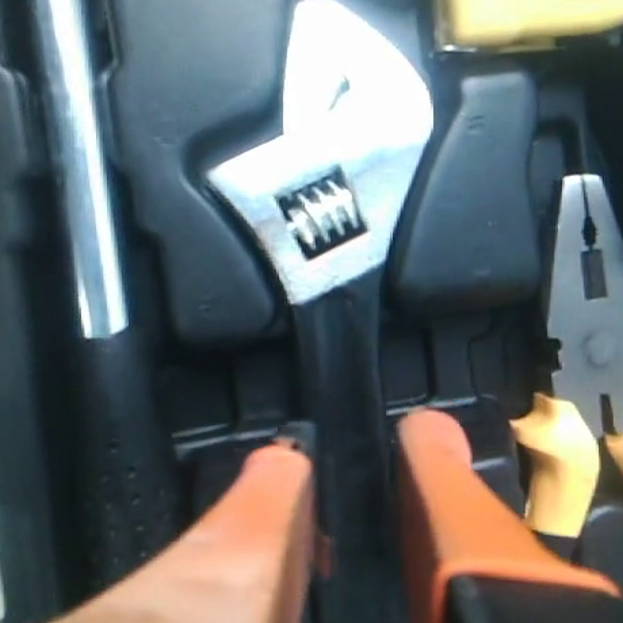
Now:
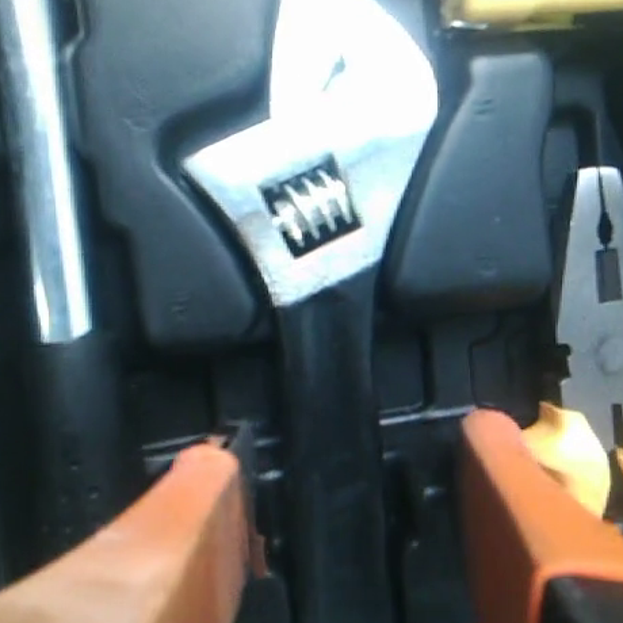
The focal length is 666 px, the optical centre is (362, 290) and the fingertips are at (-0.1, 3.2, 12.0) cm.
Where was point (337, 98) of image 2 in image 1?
[343, 115]
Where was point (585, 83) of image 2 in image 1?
[569, 98]
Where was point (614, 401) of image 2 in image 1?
[602, 392]
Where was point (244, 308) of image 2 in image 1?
[263, 306]
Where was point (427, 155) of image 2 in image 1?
[424, 165]
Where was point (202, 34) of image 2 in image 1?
[217, 58]
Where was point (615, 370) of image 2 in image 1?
[602, 363]
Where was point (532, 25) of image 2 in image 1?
[517, 47]
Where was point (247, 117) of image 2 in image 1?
[263, 133]
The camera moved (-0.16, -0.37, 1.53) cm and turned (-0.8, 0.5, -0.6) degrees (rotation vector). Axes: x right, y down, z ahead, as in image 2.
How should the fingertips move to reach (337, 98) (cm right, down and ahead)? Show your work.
Same point in image 1: (343, 115)
Lens distortion: small
With the camera's turn undone = (343, 115) rotated by (0.8, -0.5, 0.6) degrees = (339, 105)
Shift in y = 105 - 98 = 7 px, too small to triangulate
Depth by eye ≈ 11.5 cm
Right of the camera = (x - centre x) × depth / focal length = (337 - 362) × 11.5 / 666 = -0.4 cm
Down from the camera = (y - centre y) × depth / focal length = (98 - 290) × 11.5 / 666 = -3.3 cm
Offset = (right, down, depth) - fingertips = (-0.4, -3.3, 11.5) - (-0.1, 3.2, 12.0) = (-0.3, -6.5, -0.5) cm
Would the fingertips close on that exact spot? no
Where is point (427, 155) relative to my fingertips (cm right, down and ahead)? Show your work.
Same point in image 1: (424, 165)
Lens distortion: small
With the camera's turn undone = (424, 165) rotated by (0.8, -0.5, 0.6) degrees = (420, 156)
Shift in x = 420 - 427 = -7 px, too small to triangulate
Depth by eye ≈ 11.7 cm
Right of the camera = (x - centre x) × depth / focal length = (427 - 362) × 11.7 / 666 = 1.1 cm
Down from the camera = (y - centre y) × depth / focal length = (155 - 290) × 11.7 / 666 = -2.4 cm
Offset = (right, down, depth) - fingertips = (1.1, -2.4, 11.7) - (-0.1, 3.2, 12.0) = (1.2, -5.6, -0.3) cm
Would the fingertips close on that exact spot? no
